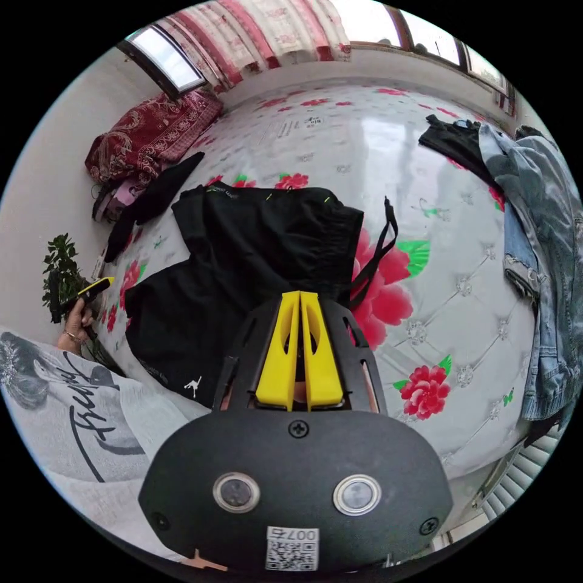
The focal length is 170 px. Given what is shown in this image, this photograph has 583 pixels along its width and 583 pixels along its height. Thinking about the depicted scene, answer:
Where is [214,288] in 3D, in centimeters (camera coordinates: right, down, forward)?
(-16.1, -2.1, 32.4)

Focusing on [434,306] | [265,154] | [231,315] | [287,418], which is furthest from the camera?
[265,154]

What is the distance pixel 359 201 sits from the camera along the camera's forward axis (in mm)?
286

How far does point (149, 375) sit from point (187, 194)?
0.600 m

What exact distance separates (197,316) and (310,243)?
10.40 inches

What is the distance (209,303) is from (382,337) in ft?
1.022

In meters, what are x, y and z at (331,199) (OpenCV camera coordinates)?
(0.070, -0.182, 0.279)

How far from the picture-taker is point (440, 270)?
0.209m

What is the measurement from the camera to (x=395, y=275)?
23.2 centimetres

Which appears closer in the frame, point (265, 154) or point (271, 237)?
point (271, 237)

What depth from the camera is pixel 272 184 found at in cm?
37.1

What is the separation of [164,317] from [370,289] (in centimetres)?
44.2

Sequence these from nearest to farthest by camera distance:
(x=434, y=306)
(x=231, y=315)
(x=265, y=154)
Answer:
1. (x=434, y=306)
2. (x=231, y=315)
3. (x=265, y=154)

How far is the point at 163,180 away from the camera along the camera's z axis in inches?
20.43

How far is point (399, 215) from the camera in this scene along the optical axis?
10.00 inches

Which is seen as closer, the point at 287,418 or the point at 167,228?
the point at 287,418

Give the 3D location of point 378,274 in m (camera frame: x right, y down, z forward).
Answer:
(0.130, -0.037, 0.241)

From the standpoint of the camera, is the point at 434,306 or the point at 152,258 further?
the point at 152,258

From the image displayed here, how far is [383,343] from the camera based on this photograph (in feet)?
0.701

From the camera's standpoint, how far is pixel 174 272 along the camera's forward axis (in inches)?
14.52

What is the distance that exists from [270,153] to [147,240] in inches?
22.80

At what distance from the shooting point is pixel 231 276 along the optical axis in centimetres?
31.8

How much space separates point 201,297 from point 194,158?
31.03 inches
